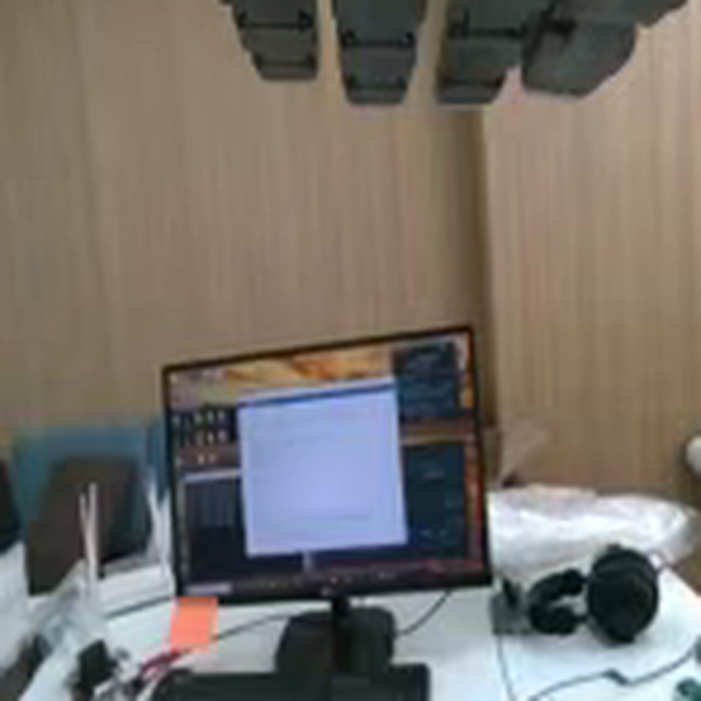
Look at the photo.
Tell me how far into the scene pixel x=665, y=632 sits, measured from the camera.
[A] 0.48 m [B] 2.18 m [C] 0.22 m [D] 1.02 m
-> D
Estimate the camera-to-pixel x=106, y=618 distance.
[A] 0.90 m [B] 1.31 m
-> B
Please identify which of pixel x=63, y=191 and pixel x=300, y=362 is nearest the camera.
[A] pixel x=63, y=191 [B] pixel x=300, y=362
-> B
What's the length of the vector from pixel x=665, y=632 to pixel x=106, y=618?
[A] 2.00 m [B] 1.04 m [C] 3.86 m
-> B
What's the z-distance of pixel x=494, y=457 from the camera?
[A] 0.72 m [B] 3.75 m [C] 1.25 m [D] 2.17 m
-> D
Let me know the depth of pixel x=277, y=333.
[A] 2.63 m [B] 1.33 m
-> A
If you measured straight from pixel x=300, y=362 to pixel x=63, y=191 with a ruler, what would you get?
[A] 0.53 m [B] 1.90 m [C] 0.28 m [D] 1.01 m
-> B
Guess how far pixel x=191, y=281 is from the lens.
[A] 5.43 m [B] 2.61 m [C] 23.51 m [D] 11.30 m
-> B
